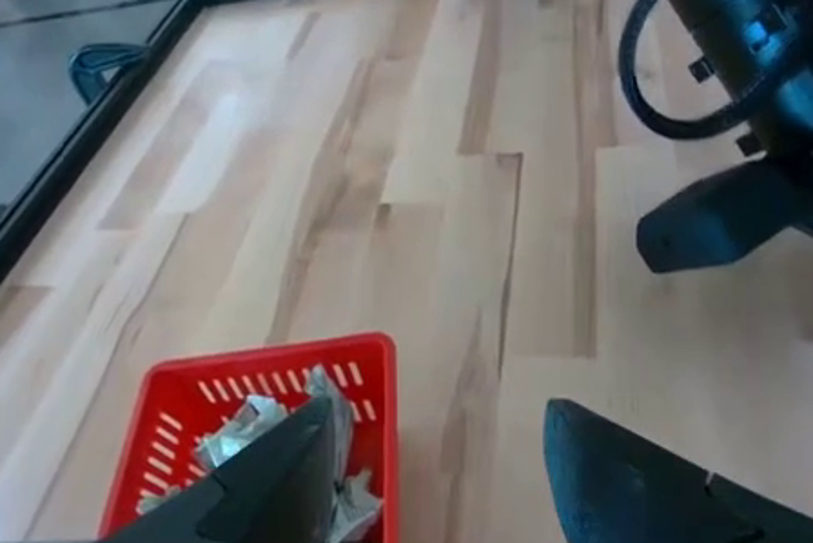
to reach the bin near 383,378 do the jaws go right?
no
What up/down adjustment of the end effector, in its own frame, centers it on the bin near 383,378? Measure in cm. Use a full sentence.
The up/down move of the end effector in its own frame that lines it up with the bin near 383,378 is 4.4cm down.
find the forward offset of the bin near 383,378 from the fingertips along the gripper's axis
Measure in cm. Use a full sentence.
Measured along the approach axis, the fingertips are short of the bin near 383,378 by 11.2cm.
